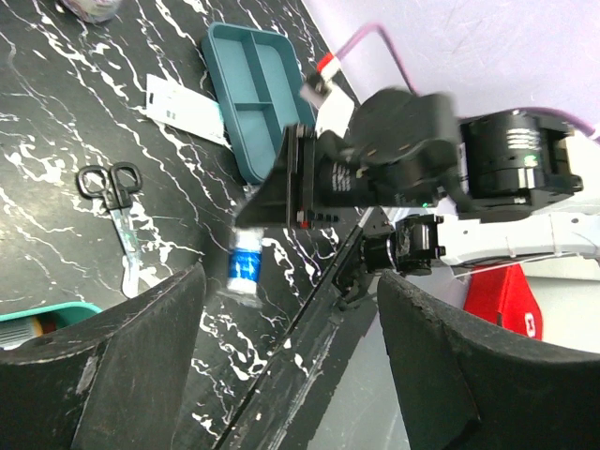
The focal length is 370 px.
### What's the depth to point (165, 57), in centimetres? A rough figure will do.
Around 44 cm.

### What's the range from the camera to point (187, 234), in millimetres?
419 mm, roughly.

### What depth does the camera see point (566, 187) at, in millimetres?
Point (566, 187) sits about 268 mm away.

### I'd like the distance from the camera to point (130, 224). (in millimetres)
Somewhere near 374 mm.

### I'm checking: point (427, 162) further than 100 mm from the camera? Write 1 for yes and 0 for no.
1

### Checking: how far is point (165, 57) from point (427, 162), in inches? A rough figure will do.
They're about 14 in apart.

